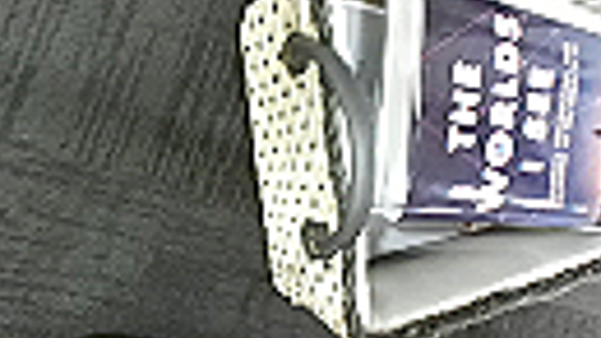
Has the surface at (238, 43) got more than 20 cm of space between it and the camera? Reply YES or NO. YES.
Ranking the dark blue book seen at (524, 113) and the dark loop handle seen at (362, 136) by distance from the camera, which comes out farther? As for the dark blue book seen at (524, 113) and the dark loop handle seen at (362, 136), the farther away is the dark blue book.
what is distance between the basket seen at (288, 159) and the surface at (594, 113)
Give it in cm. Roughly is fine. Measured in 3D, the distance from the basket seen at (288, 159) to the surface at (594, 113) is 25 cm.
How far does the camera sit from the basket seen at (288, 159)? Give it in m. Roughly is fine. The depth of the basket seen at (288, 159) is 0.34 m.
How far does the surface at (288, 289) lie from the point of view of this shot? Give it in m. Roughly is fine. The distance from the camera to the surface at (288, 289) is 0.38 m.
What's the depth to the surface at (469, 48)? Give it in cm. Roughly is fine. In this image, the depth of the surface at (469, 48) is roughly 28 cm.
